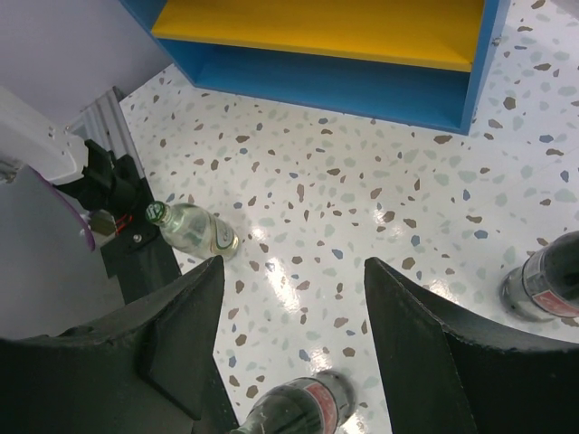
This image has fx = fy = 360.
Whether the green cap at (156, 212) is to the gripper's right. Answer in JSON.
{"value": false}

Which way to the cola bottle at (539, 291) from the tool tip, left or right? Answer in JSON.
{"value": "right"}

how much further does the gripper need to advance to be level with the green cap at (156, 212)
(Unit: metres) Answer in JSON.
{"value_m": 0.193}

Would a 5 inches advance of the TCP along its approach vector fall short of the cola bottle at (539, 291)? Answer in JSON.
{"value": false}

